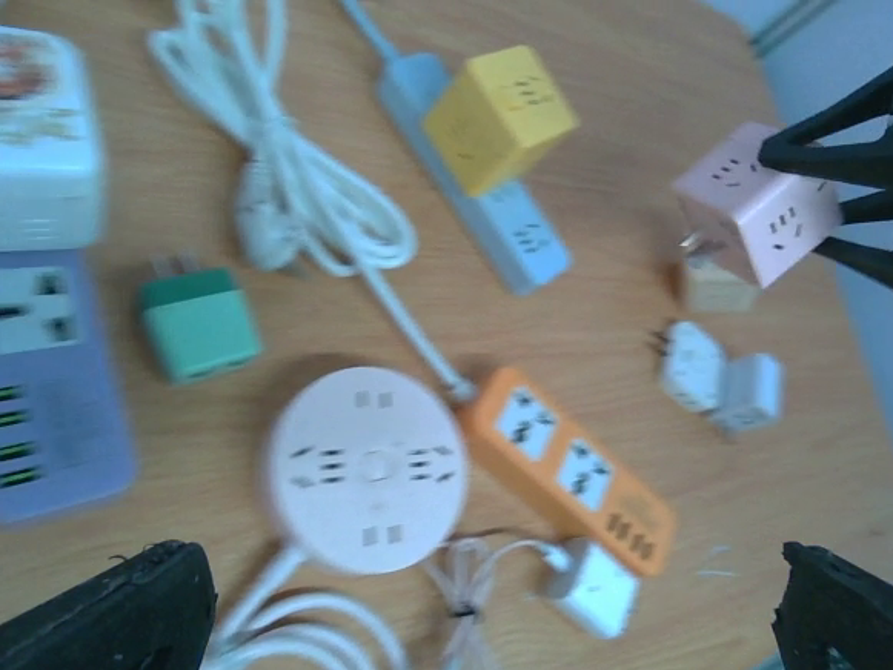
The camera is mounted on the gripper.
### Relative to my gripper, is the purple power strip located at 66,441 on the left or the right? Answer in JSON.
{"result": "left"}

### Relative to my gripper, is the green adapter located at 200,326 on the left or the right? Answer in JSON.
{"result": "left"}

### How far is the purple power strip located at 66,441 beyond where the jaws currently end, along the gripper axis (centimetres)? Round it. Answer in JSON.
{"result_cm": 11}

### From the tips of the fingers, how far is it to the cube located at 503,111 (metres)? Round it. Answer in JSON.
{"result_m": 0.30}

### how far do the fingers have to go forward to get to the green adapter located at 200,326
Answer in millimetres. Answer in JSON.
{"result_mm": 174}

